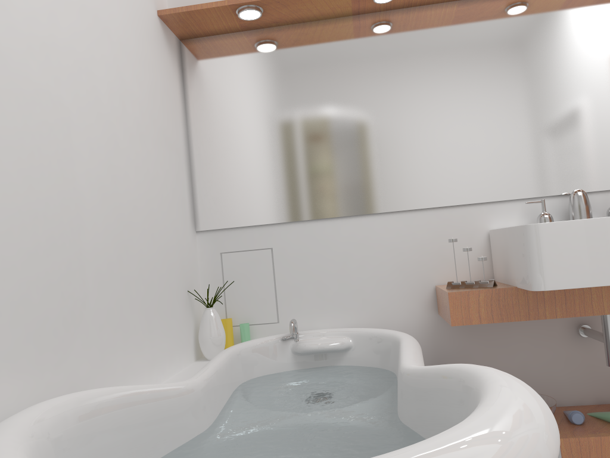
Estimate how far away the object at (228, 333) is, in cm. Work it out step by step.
Edges: (226, 318), (229, 347)
True size ~ 12.6 cm
Size in pixels = sqrt((229 - 226)**2 + (347 - 318)**2) = 29 px
Focal length ~ 530 px
Distance from the camera = focal length * true size / size in pixels = 530 * 12.6 / 29 = 230.3 cm
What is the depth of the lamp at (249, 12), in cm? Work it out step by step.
Edges: (236, 11), (262, 11)
True size ~ 11.1 cm
Size in pixels = 262 - 236 = 26 px
Distance from the camera = focal length * true size / size in pixels = 530 * 11.1 / 26 = 226.3 cm
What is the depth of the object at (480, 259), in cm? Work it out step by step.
Edges: (455, 238), (455, 288)
True size ~ 19.4 cm
Size in pixels = 288 - 238 = 50 px
Distance from the camera = focal length * true size / size in pixels = 530 * 19.4 / 50 = 205.6 cm
